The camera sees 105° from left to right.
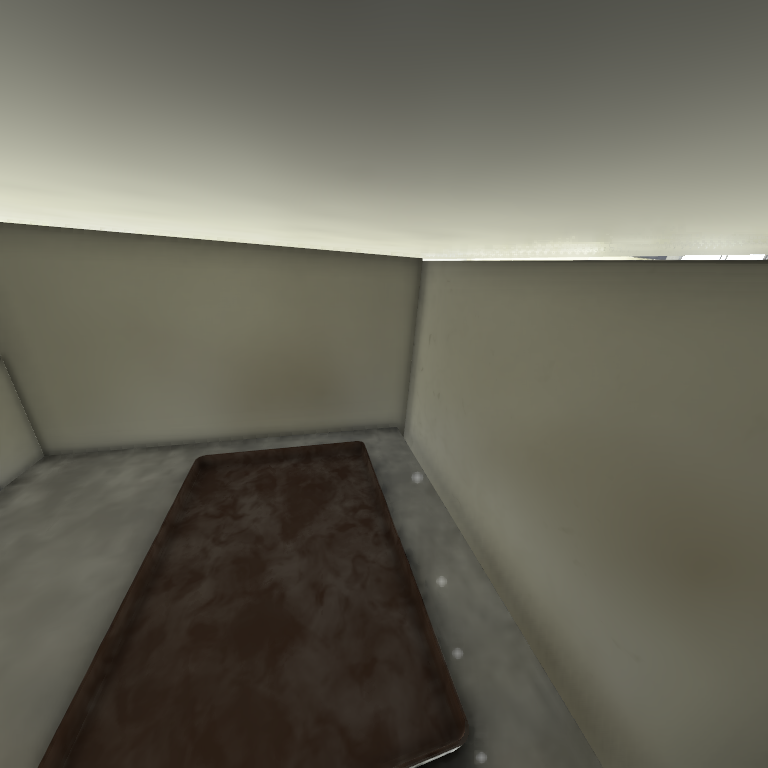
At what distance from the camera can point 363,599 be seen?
0.328 m

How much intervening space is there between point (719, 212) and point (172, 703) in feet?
1.470

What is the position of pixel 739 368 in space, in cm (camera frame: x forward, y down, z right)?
(16.6, -0.9, 20.2)

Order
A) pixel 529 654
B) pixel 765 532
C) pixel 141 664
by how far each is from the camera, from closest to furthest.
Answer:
pixel 765 532, pixel 141 664, pixel 529 654

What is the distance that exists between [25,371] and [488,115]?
0.727 m

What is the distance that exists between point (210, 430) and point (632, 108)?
67.7 cm

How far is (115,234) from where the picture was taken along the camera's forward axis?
1.425 feet

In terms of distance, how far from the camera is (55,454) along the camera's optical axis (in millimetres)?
524

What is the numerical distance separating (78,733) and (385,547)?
0.294 m

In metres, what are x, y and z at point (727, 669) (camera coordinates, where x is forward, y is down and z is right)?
(0.175, 0.172, 0.206)

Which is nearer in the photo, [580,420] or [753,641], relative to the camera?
[753,641]

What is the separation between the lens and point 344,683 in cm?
26.1

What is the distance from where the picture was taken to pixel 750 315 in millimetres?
161

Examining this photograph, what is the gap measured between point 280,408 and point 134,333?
270mm

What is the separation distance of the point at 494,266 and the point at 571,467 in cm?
24.8

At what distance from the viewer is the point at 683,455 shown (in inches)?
7.54

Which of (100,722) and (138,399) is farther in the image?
(138,399)

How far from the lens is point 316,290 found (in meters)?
0.538

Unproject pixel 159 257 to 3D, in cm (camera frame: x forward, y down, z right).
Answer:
(45.8, -19.9, -35.3)

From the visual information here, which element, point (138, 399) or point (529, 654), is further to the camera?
point (138, 399)

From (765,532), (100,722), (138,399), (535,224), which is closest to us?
(535,224)

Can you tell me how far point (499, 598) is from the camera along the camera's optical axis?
343 millimetres

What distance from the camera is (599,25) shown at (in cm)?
2.7
